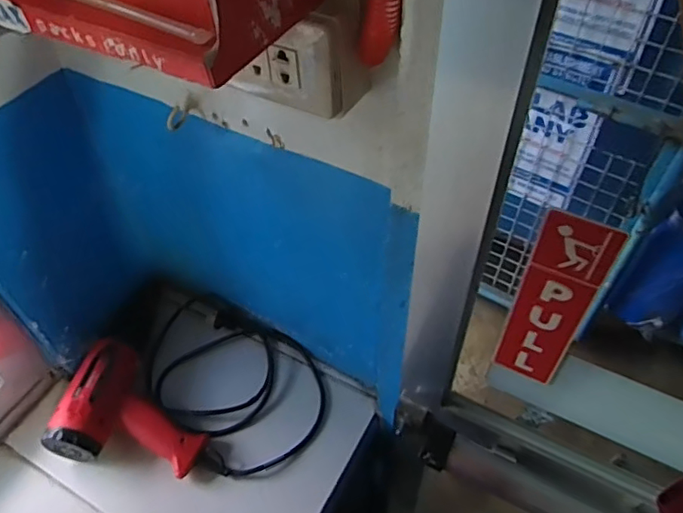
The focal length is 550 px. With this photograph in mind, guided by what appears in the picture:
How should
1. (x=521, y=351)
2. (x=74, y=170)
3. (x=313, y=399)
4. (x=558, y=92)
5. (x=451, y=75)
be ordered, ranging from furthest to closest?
(x=558, y=92), (x=313, y=399), (x=74, y=170), (x=521, y=351), (x=451, y=75)

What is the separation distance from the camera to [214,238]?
2.367 feet

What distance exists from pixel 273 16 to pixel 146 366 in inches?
24.43

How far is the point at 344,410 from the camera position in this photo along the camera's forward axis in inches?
29.38

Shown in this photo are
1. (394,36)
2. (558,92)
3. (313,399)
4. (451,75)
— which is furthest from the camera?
(558,92)

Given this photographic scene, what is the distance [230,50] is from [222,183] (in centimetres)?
33.7

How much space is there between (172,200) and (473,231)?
1.427ft

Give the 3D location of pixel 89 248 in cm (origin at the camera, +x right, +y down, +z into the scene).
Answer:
(-33.3, -1.0, 72.9)

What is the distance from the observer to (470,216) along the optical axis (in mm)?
367

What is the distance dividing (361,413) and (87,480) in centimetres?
35.6

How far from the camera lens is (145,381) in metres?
0.765

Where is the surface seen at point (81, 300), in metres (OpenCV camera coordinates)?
(-0.352, 0.060, 0.748)

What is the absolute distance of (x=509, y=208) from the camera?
1.511 m

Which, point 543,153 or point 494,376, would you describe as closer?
point 494,376

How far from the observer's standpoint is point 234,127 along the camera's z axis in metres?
0.523

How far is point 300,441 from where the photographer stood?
722mm

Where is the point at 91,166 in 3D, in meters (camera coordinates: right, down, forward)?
(-0.306, -0.110, 0.676)

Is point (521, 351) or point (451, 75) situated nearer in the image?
point (451, 75)

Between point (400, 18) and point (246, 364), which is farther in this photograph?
point (246, 364)

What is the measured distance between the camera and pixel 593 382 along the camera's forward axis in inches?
17.70

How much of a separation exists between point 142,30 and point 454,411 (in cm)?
46.2

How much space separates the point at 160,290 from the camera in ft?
2.746

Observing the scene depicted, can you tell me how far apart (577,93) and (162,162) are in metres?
0.960
